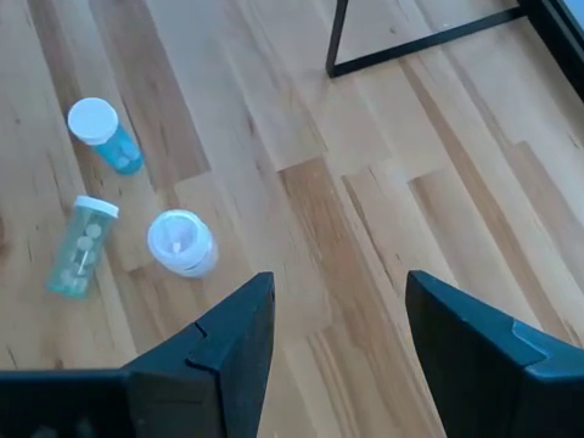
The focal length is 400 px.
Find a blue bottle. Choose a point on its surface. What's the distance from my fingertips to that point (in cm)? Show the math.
Where the fingertips would meet: pixel (348, 286), depth ≈ 10.9 cm
Blue bottle: pixel (91, 119), depth ≈ 23.0 cm
Forward = object depth - fingertip depth = 23.0 - 10.9 = 12.1 cm
Right of the fingertips ≈ -13.9 cm
Down from the fingertips ≈ -7.7 cm
Distance = sqrt(forward^2 + right^2 + down^2) = sqrt(12.1^2 + (-13.9)^2 + (-7.7)^2) = 20.0 cm
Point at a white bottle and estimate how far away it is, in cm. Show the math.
Location: (181, 242)
Opposite edges: (164, 264), (204, 224)
Size in the image = sqrt((204 - 164)^2 + (264 - 224)^2) = 57 px
Real size ≈ 3.1 cm
Distance from the camera = focal length * real size / size in the image = 400 * 3.1 / 57 = 21.8 cm
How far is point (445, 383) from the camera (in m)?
0.08
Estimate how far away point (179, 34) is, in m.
0.32
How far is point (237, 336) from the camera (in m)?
0.07
